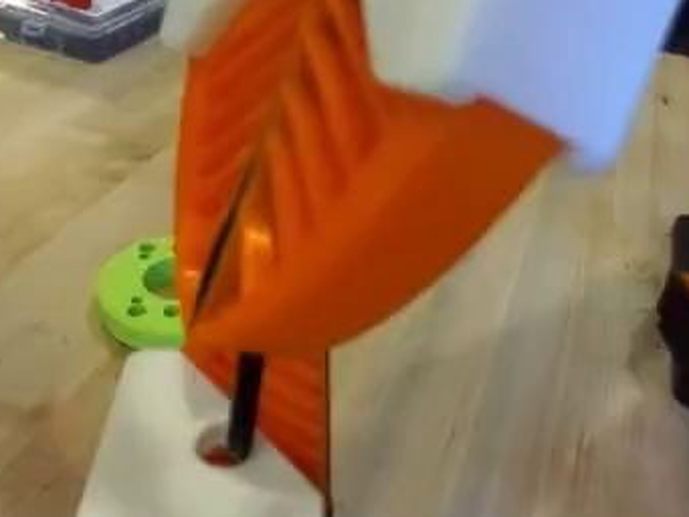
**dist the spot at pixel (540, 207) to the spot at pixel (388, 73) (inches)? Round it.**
Approximately 19in.

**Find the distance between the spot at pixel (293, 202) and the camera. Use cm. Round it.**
It's about 13cm away.

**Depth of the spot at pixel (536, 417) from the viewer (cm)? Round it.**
Maybe 39cm.

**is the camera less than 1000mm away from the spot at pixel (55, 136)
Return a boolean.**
True

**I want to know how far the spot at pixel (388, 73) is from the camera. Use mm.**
101mm, roughly.

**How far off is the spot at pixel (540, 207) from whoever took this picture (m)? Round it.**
The depth is 0.57m.

